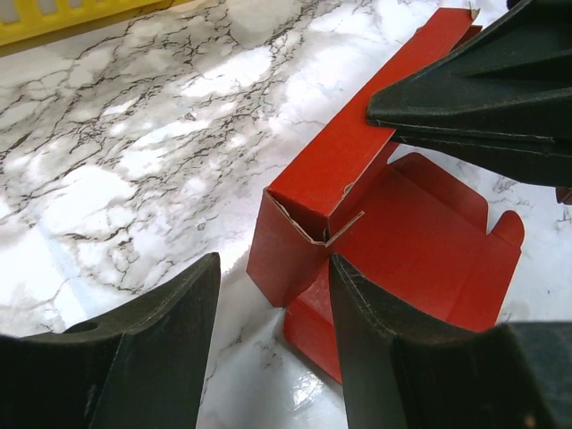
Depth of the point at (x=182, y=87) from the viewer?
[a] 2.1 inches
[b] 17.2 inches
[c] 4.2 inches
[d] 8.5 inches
d
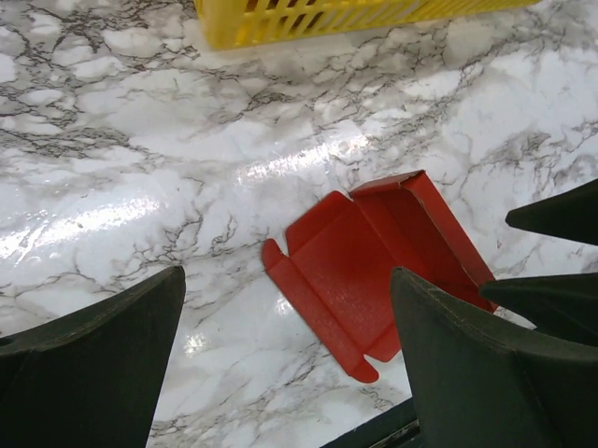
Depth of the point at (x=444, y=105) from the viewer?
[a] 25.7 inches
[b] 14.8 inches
b
